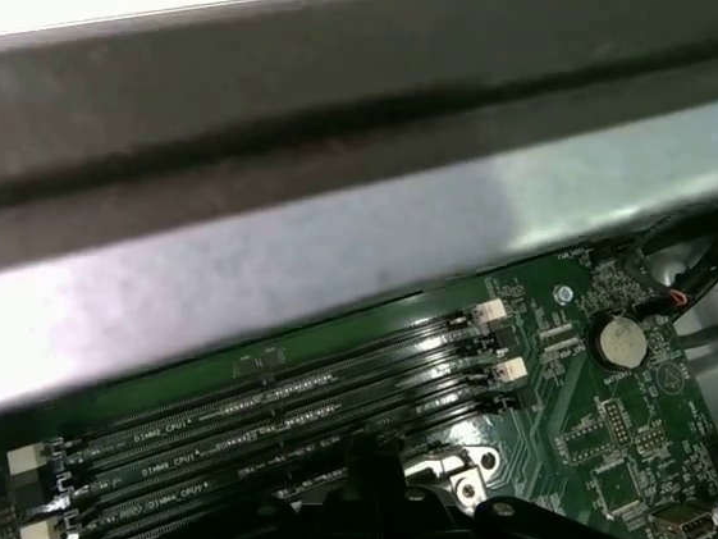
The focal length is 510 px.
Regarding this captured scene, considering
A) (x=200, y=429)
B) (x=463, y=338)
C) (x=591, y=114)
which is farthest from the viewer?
(x=463, y=338)

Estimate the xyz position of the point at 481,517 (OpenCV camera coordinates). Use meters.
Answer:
(0.022, 0.045, 0.092)

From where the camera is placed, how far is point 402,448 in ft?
0.572

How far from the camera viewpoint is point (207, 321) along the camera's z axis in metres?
0.027

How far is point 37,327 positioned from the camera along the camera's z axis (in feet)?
0.081

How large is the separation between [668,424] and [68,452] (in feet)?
0.703

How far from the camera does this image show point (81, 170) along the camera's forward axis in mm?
26

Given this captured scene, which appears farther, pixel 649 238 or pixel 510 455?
pixel 649 238

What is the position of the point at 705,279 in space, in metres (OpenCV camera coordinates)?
(0.153, 0.004, 0.226)

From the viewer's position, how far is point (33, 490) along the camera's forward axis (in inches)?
5.34

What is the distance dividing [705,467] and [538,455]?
2.81 inches

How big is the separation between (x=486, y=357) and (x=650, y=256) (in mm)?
111

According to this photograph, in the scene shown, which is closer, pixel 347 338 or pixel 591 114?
pixel 591 114

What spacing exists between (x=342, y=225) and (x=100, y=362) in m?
0.015

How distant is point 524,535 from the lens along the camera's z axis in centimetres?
8.3

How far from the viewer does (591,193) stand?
0.111 feet

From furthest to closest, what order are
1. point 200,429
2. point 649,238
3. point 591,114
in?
point 649,238, point 200,429, point 591,114

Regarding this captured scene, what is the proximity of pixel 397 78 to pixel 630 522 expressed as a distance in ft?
0.696

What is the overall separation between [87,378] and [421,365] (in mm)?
162

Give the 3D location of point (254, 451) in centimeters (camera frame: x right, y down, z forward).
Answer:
(-3.4, 5.9, 16.4)

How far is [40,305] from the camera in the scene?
2.5 cm

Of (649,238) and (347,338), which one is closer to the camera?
(347,338)

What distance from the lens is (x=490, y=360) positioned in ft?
0.581
